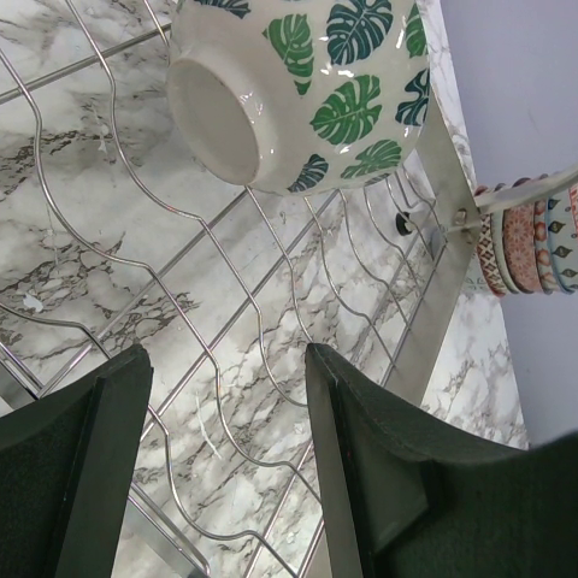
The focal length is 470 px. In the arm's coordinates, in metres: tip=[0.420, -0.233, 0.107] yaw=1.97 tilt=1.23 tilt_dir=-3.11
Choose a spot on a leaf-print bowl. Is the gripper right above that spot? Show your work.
Leaf-print bowl: at (299, 96)
Spot straight below the gripper: (85, 367)
Gap right in the image ≈ 0.010 m
Gap up in the image ≈ 0.085 m
Image right, in the arm's axes = (cos(yaw), sin(yaw)) = (cos(1.97), sin(1.97)) = (-0.389, 0.921)
Image up, in the arm's axes = (-sin(yaw), cos(yaw)) = (-0.921, -0.389)
Move = gap right × image right + gap up × image up = 0.010 × (-0.389, 0.921) + 0.085 × (-0.921, -0.389) = (-0.082, -0.024) m
Target = tip + move = (0.420, -0.233) + (-0.082, -0.024) = (0.338, -0.257) m
Length of the move = √((-0.082)² + (-0.024)²) = 0.085 m
Lined up (within 0.02 m)? 0.085 ≥ 0.02, so no
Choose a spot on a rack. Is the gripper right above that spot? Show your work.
Rack: at (397, 306)
Spot straight below the gripper: (85, 367)
Gap right in the image ≈ 0.304 m
Gap up in the image ≈ 0.066 m
Image right, in the arm's axes = (cos(yaw), sin(yaw)) = (cos(1.97), sin(1.97)) = (-0.389, 0.921)
Image up, in the arm's axes = (-sin(yaw), cos(yaw)) = (-0.921, -0.389)
Move = gap right × image right + gap up × image up = 0.304 × (-0.389, 0.921) + 0.066 × (-0.921, -0.389) = (-0.179, 0.254) m
Target = tip + move = (0.420, -0.233) + (-0.179, 0.254) = (0.241, 0.021) m
Length of the move = √((-0.179)² + 0.254²) = 0.311 m
Lined up (within 0.02 m)? 0.311 ≥ 0.02, so no
